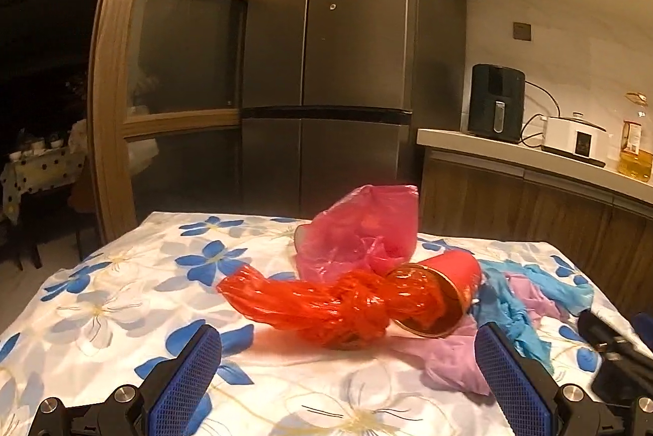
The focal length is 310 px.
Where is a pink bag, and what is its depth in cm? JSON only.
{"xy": [365, 230], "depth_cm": 28.5}
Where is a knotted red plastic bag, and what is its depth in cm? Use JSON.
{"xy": [319, 302], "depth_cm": 21.2}
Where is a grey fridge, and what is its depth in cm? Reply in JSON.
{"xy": [329, 61], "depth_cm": 83.7}
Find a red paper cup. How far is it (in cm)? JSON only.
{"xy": [443, 288], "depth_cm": 22.1}
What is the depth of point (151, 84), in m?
0.854
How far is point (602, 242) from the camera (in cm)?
67.2
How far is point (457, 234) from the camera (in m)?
0.935
